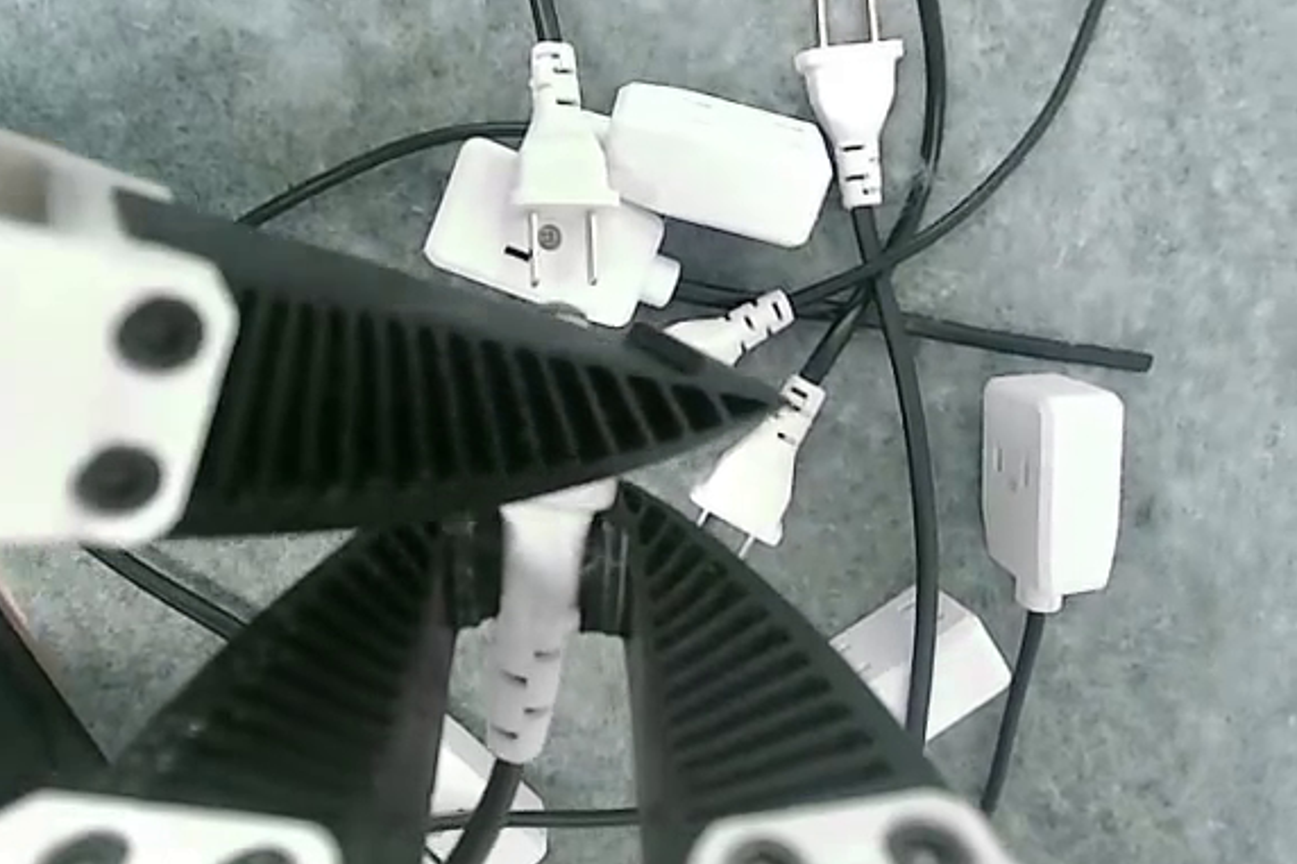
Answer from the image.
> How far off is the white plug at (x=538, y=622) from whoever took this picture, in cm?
12.8cm, roughly.
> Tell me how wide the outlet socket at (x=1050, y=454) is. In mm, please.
About 32mm across.
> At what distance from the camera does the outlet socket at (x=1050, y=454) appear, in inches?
Around 9.3in.
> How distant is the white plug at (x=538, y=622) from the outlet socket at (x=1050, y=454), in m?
Around 0.153m, point to point.
